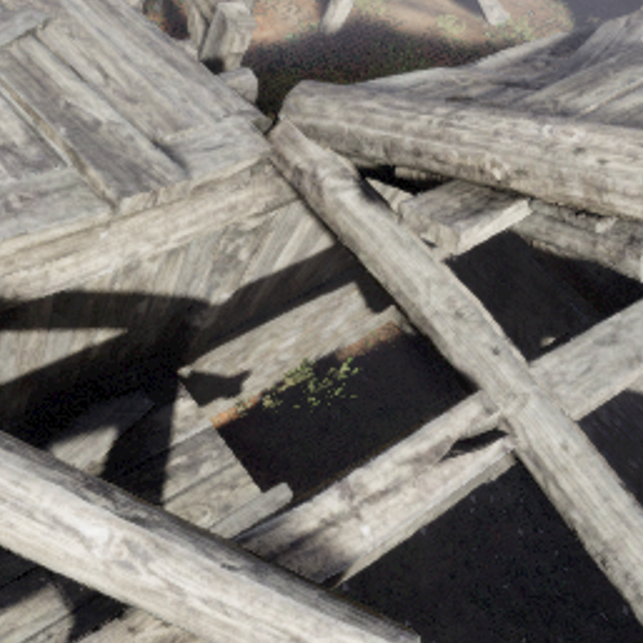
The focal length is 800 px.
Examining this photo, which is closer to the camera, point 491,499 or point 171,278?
point 171,278

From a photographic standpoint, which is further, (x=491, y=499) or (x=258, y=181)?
(x=491, y=499)

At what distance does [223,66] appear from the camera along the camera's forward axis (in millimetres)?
8034

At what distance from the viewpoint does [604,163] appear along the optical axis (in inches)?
169

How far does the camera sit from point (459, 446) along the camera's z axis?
4.76 metres

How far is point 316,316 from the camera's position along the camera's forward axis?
10136 mm

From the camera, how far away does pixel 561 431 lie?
4986 mm

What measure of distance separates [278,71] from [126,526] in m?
13.1

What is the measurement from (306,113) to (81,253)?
1.80 m

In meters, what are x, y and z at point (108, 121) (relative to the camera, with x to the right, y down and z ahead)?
(-1.35, -1.24, 4.94)

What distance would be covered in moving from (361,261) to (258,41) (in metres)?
11.3

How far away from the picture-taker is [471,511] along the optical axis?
11347 mm

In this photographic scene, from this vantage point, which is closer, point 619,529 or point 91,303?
point 619,529

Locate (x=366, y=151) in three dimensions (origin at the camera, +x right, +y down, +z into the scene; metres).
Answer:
(0.24, -1.07, 5.30)

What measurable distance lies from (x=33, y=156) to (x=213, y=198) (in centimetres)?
133

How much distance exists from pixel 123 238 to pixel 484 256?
692 centimetres

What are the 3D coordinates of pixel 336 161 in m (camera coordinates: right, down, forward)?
(0.06, -1.06, 5.58)

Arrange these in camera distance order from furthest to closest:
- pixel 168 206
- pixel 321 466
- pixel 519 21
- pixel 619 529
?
pixel 519 21 → pixel 321 466 → pixel 168 206 → pixel 619 529

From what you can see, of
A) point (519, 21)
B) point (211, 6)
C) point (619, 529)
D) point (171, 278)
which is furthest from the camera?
point (519, 21)

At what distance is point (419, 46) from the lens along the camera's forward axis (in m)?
15.8

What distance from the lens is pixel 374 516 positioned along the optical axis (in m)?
4.18

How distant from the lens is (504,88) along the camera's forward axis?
6.71 metres

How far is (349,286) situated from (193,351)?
8.77 feet
